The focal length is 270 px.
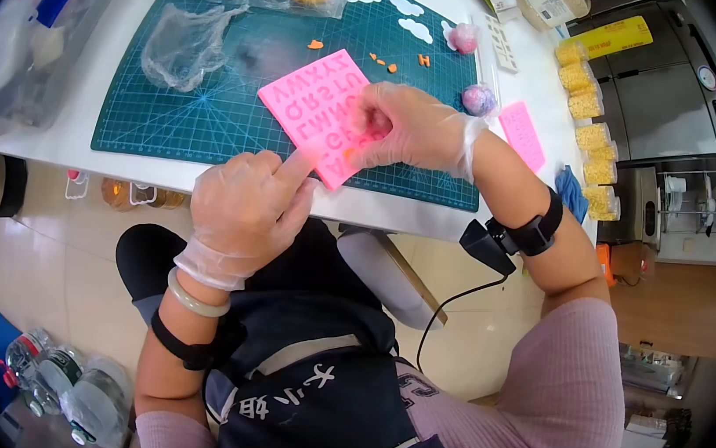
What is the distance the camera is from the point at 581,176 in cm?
53.9

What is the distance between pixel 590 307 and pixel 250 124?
35.4cm

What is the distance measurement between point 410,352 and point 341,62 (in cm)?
111.2

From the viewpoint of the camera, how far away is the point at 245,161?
0.593ft

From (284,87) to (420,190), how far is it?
0.577ft

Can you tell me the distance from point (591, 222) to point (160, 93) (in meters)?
0.971

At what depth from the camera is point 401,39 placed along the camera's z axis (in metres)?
0.280

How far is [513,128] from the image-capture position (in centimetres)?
36.9

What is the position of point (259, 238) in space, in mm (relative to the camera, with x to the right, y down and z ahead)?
(-69, 11, 180)

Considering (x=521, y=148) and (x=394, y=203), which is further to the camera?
(x=521, y=148)

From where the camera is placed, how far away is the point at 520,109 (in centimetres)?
37.8

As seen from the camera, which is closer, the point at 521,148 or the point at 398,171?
the point at 398,171

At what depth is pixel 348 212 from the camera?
254 mm

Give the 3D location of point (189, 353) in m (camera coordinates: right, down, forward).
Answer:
(-0.170, 0.133, 0.212)

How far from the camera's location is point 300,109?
0.228 metres

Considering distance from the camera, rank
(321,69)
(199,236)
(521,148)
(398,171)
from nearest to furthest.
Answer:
(199,236) → (321,69) → (398,171) → (521,148)

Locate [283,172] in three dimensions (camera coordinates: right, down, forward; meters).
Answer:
(-0.054, -0.038, 0.189)

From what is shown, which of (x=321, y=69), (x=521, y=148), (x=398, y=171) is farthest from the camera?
(x=521, y=148)

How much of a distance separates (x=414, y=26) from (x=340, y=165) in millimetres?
237

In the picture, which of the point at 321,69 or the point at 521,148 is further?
the point at 521,148

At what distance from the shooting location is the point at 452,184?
1.016 ft

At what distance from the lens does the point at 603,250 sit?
116.0cm

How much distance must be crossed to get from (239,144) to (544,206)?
0.271 metres
